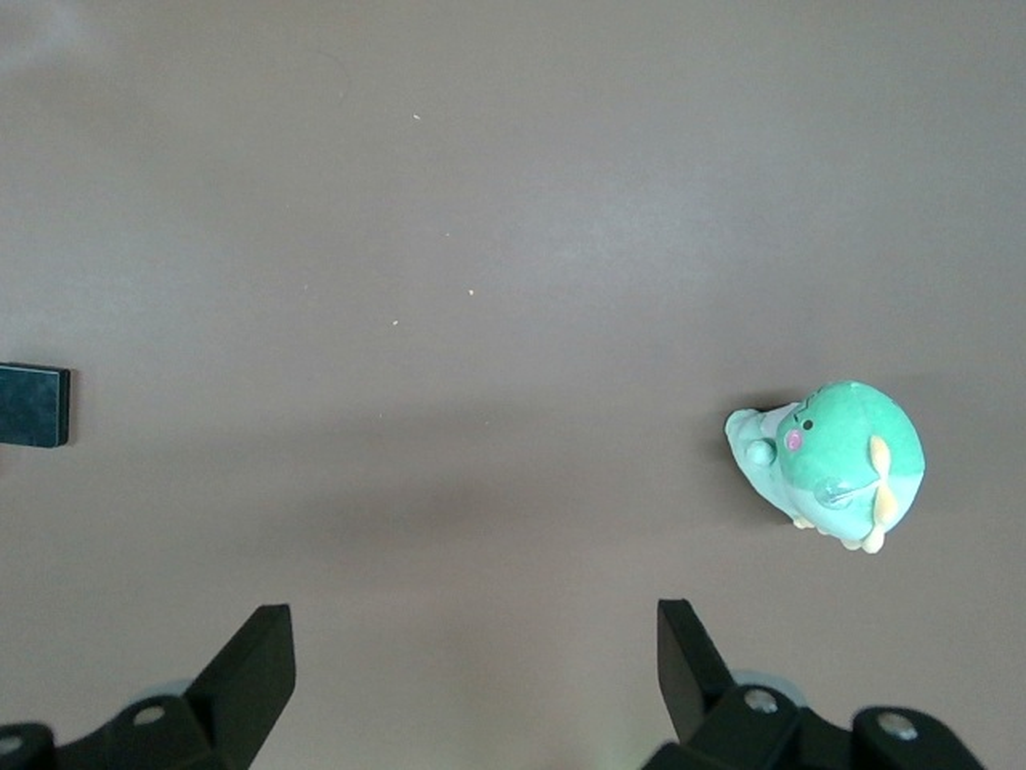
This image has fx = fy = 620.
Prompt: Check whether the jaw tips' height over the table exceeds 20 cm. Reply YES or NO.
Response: YES

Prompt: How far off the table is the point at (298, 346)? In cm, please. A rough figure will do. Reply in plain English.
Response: Measured up from the table, the point at (298, 346) is at 0 cm.

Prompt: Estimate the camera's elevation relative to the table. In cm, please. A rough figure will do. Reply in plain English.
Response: The camera is 63 cm above the table.

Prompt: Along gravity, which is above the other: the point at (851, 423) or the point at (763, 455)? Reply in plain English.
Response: The one that's higher is the point at (851, 423).

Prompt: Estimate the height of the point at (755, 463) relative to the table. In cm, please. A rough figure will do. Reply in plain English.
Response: Relative to the table, the height of the point at (755, 463) is 7 cm.

